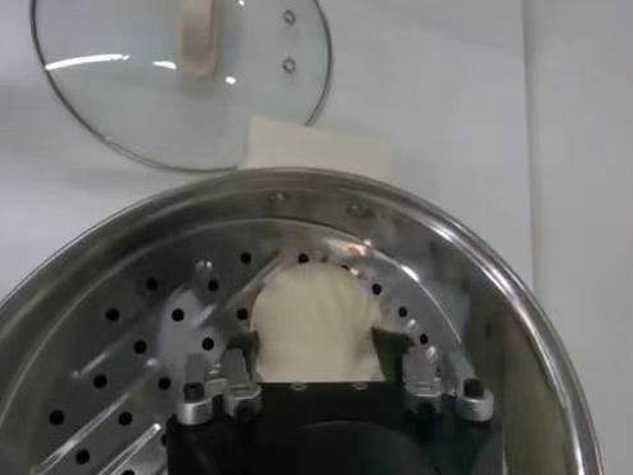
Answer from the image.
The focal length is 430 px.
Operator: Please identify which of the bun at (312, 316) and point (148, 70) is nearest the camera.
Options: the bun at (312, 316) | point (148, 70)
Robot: the bun at (312, 316)
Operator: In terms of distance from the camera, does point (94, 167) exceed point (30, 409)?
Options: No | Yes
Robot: Yes
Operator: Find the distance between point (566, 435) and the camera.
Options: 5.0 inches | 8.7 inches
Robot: 8.7 inches
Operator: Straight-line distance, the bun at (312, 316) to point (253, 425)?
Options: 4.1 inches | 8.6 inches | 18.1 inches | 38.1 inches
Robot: 4.1 inches
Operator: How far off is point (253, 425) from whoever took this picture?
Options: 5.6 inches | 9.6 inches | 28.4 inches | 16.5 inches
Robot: 5.6 inches
